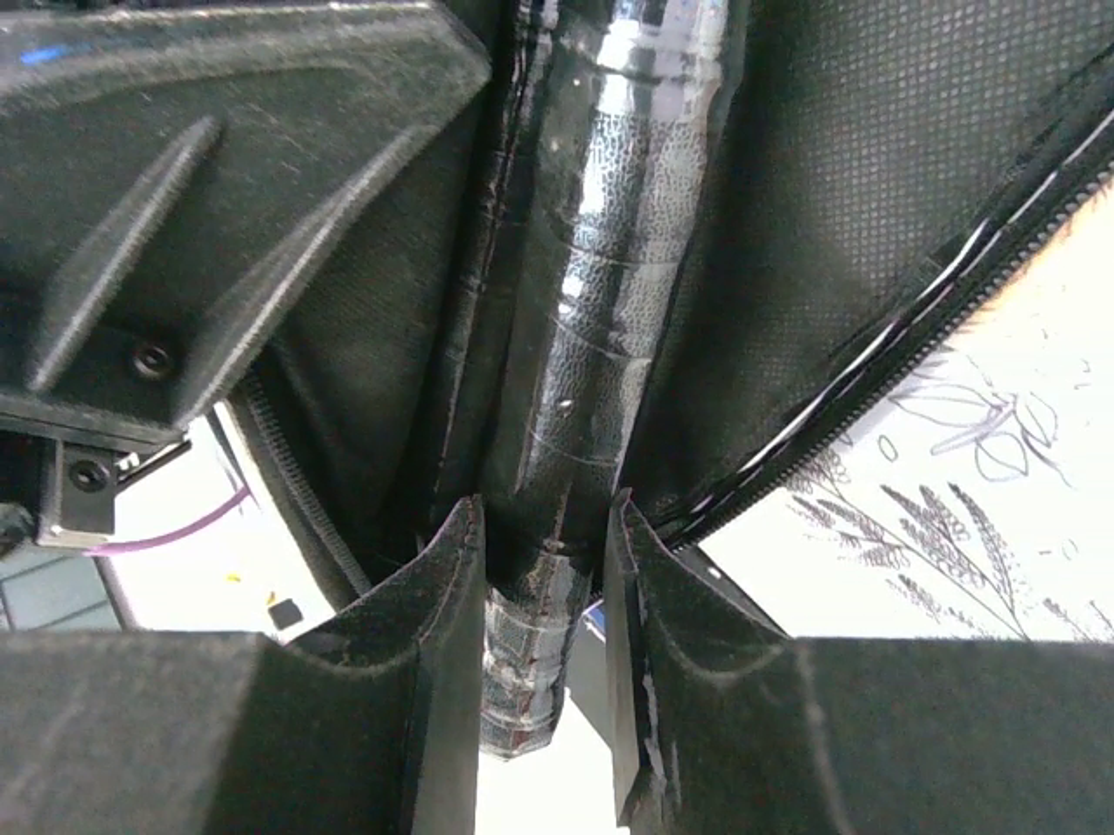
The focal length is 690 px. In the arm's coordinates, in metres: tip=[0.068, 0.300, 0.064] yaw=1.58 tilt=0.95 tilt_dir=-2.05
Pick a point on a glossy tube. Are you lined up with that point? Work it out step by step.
Glossy tube: at (636, 79)
Spot straight below the gripper: (673, 456)
Gap right in the picture: about 0.023 m (as if seen from straight overhead; perspective puts the point's pixel left of the landing spot)
Gap up in the picture: about 0.085 m
Picture right, in the arm's axes = (cos(yaw), sin(yaw)) = (cos(1.58), sin(1.58)) = (-0.009, 1.000)
Picture up, in the arm's axes = (-sin(yaw), cos(yaw)) = (-1.000, -0.009)
Move = gap right * picture right + gap up * picture up = 0.023 * (-0.009, 1.000) + 0.085 * (-1.000, -0.009) = (-0.085, 0.022) m
Goal = tip + move = (0.068, 0.300) + (-0.085, 0.022) = (-0.017, 0.322) m
Distance to move = sqrt((-0.085)^2 + 0.022^2) = 0.088 m
Lined up (within 0.02 m)? 0.088 >= 0.02, so no
